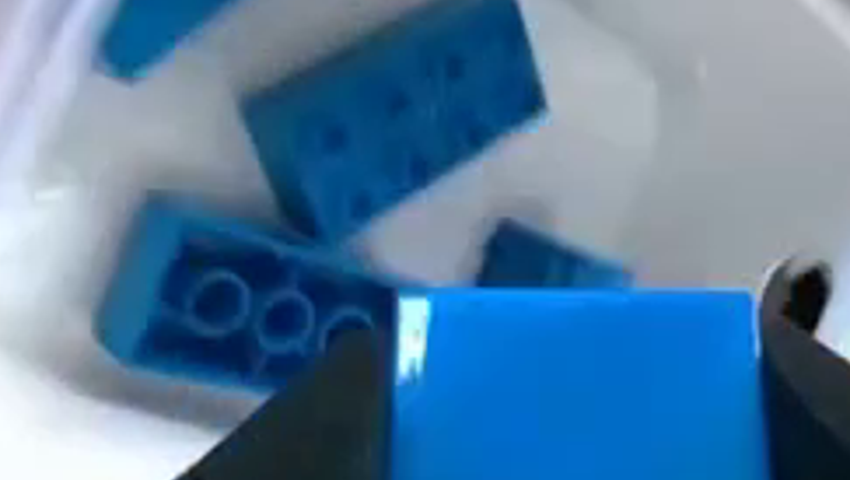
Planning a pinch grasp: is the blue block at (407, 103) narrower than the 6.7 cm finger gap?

Yes

